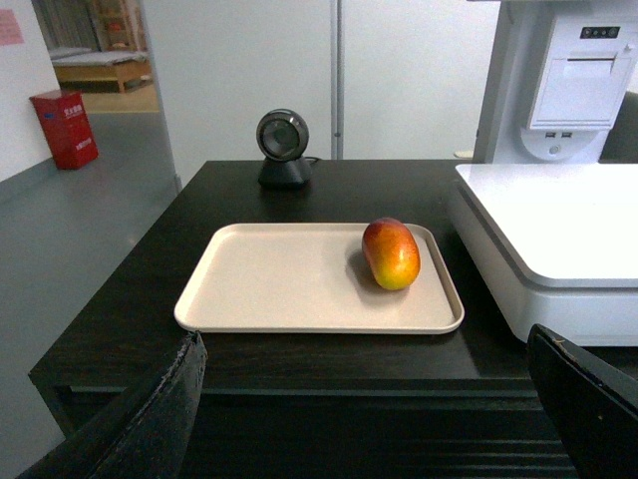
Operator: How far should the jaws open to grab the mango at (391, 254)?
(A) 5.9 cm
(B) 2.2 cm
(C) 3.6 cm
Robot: (A) 5.9 cm
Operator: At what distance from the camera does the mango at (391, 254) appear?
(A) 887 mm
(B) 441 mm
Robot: (B) 441 mm
